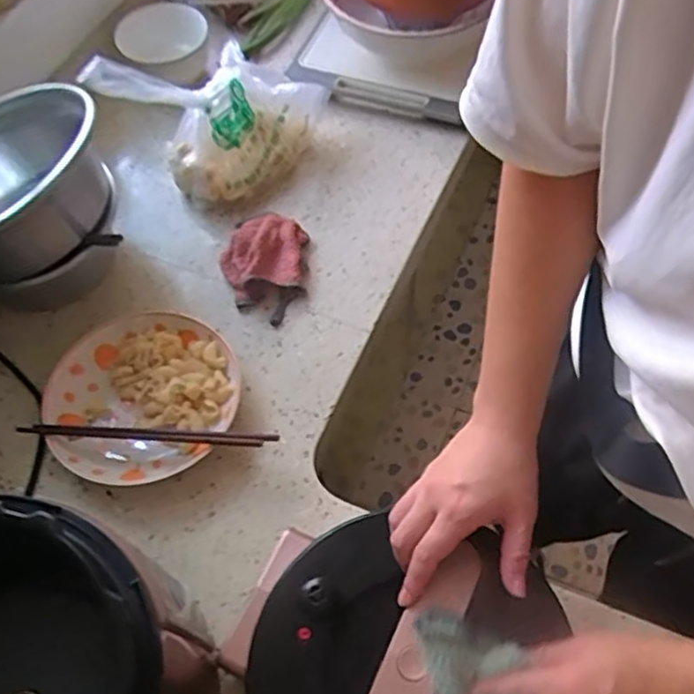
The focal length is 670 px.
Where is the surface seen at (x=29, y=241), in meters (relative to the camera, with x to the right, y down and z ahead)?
(-0.310, -0.101, 0.691)

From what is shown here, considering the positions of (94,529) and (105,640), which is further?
(105,640)

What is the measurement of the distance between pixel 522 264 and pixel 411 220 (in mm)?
354

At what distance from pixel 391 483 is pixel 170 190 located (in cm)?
79.7

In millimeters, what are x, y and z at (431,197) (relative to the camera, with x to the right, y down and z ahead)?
(108, -183, 854)

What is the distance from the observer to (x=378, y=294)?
789 mm

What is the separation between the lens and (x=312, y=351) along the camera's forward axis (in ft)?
2.46

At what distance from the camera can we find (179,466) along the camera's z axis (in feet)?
2.18

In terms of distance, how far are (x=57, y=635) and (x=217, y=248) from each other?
459mm

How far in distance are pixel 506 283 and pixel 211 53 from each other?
0.65 m

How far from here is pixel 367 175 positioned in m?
0.88

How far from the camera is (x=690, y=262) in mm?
332

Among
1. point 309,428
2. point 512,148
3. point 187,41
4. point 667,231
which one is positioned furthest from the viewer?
point 187,41

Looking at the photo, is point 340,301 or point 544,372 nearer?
point 544,372

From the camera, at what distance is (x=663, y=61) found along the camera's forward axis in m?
0.33

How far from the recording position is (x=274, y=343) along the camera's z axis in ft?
2.48

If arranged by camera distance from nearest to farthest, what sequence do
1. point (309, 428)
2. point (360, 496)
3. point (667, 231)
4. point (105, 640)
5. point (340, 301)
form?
point (667, 231)
point (105, 640)
point (309, 428)
point (340, 301)
point (360, 496)

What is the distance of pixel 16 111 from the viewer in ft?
2.64

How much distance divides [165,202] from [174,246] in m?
0.07

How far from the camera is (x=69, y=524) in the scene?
46.5 cm

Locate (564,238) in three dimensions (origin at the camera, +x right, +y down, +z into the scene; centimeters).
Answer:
(15.8, -7.6, 48.4)

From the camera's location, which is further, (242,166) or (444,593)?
(242,166)

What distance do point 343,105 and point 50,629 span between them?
713 mm
